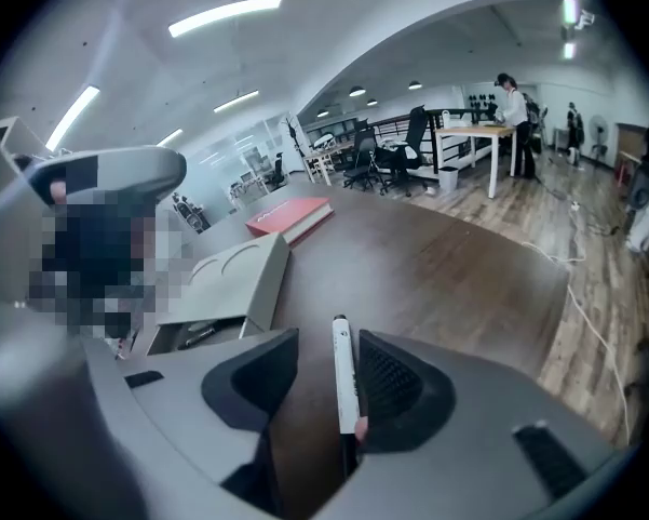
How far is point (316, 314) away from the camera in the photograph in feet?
0.63

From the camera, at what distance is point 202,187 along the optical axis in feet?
12.69

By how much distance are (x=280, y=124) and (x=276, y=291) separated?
5.70 m

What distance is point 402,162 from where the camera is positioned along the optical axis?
5.460 ft

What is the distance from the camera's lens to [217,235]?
67.9cm

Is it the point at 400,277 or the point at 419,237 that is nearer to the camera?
the point at 400,277

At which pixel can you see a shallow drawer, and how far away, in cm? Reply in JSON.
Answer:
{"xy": [195, 331], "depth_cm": 21.3}

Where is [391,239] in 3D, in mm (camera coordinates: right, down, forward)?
(106, -32, 244)

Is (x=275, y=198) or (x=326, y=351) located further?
(x=275, y=198)

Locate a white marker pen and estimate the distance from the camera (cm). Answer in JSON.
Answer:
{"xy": [343, 374], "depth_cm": 11.4}

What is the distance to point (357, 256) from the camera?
242mm

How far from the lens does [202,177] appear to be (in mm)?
3760

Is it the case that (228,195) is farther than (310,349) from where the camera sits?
Yes

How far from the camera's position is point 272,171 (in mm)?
4647

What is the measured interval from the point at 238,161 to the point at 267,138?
111.5cm

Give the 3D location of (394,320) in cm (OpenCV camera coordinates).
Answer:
(7.0, 6.1, 15.1)

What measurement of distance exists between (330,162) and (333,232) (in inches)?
180.50

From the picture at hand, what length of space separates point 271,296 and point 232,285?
0.187 ft

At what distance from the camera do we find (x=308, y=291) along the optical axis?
0.22 m
